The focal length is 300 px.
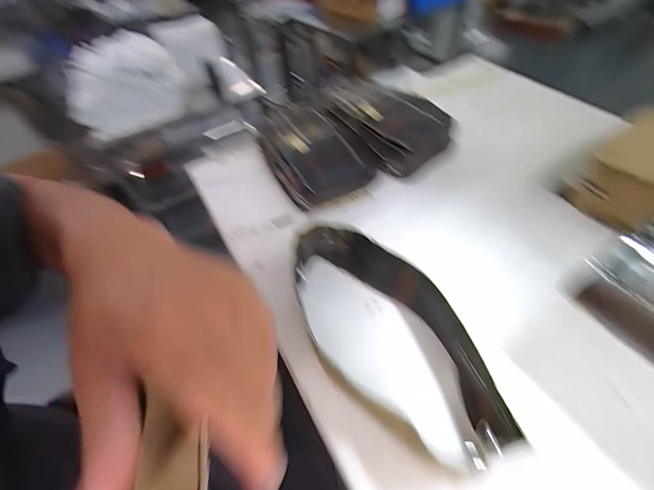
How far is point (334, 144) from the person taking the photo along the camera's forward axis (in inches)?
18.11

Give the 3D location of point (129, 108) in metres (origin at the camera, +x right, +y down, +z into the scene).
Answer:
(-0.791, -0.549, 1.219)

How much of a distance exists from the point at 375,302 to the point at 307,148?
0.259 m

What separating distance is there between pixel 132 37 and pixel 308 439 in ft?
5.402

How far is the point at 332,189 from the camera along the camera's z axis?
0.432 m

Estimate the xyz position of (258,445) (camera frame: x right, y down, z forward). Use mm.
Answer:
(-30, 89, 134)

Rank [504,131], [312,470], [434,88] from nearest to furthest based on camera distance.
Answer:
[312,470] < [504,131] < [434,88]

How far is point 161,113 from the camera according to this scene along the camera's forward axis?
52.49 inches

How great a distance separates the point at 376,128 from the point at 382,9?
1.526 m

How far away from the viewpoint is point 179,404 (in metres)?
0.129

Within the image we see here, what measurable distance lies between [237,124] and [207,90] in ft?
1.019

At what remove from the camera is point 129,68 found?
1.214 meters

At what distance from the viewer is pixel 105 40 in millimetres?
1266

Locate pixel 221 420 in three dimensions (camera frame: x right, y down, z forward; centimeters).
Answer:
(-4.5, 7.6, 13.1)

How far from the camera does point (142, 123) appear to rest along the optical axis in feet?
4.099

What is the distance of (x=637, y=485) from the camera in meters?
0.233

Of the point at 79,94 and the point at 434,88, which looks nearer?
the point at 434,88

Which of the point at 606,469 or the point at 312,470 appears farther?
the point at 312,470

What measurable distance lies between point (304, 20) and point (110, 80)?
157.7 centimetres

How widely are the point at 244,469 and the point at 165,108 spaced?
59.69 inches

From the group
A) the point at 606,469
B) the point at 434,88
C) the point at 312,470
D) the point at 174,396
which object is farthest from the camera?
the point at 434,88

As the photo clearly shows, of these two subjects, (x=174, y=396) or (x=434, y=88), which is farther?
(x=434, y=88)

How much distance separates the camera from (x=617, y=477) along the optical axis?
238 mm
